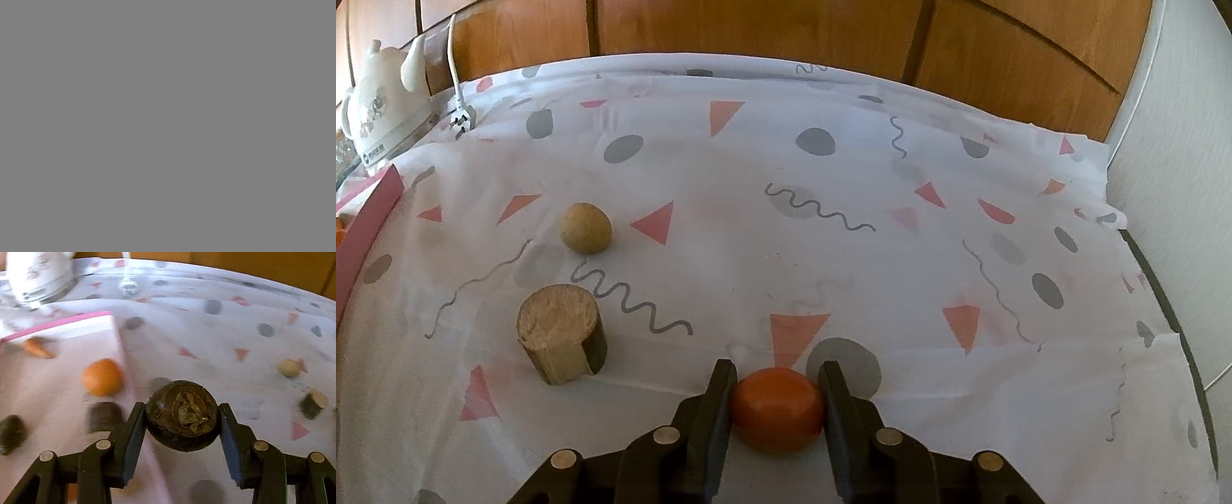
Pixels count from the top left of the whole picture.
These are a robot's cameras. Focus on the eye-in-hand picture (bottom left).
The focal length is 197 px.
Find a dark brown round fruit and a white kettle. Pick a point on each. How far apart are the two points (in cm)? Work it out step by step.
Dark brown round fruit: at (183, 415), depth ≈ 9.8 cm
White kettle: at (33, 267), depth ≈ 25.9 cm
Difference across the image ≈ 33.8 cm
Depth difference = 25.9 - 9.8 = 16.1 cm
Straight-line distance = √(difference across the image² + depth difference²) = √(33.8² + 16.1²) = 37.4 cm
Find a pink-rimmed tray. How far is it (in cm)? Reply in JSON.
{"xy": [61, 326], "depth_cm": 23.7}
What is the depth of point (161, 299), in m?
0.325
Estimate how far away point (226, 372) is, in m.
0.241
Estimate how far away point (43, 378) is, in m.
0.196
